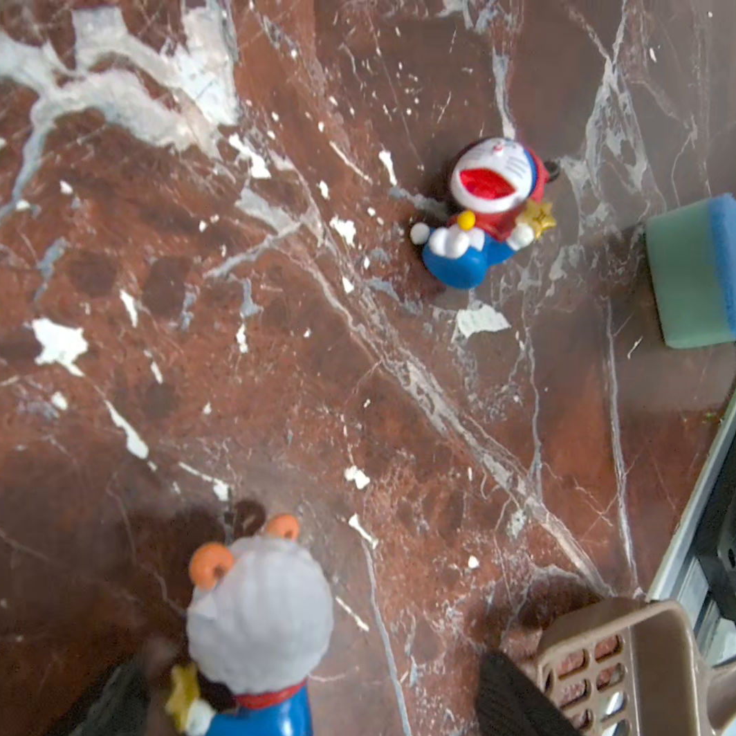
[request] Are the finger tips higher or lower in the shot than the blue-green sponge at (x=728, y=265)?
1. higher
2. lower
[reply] 2
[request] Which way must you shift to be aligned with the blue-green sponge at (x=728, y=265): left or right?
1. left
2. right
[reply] 2
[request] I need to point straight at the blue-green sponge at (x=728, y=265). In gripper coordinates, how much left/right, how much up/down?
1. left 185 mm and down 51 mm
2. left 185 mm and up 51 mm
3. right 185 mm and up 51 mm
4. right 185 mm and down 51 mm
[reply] 3
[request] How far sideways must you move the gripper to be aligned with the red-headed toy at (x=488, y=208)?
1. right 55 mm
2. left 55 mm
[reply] 1
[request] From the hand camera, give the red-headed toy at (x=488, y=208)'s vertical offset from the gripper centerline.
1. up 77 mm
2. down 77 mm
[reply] 1
